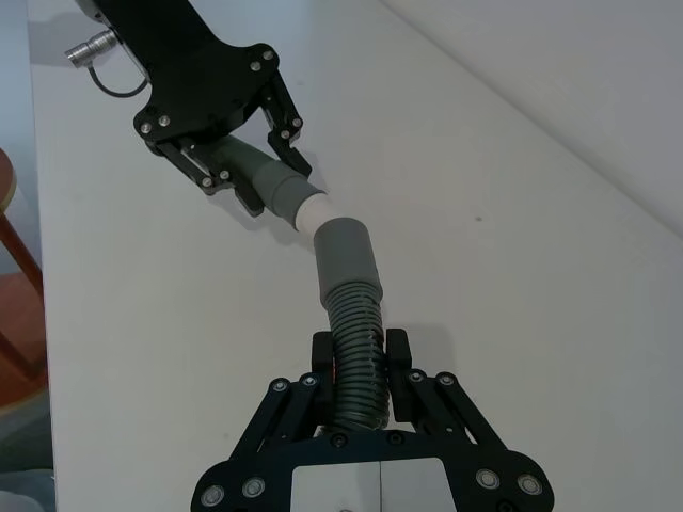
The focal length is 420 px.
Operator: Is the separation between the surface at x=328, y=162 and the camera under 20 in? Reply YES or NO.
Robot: YES
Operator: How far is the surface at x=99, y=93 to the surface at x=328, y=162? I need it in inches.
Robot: 10.8 in
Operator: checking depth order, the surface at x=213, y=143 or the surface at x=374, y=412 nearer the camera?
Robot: the surface at x=374, y=412
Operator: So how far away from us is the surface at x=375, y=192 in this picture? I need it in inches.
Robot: 15.3 in
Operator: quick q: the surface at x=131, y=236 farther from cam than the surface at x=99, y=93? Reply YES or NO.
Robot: NO
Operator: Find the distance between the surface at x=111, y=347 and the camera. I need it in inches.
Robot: 11.8 in
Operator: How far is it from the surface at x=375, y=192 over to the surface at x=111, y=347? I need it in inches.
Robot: 9.8 in
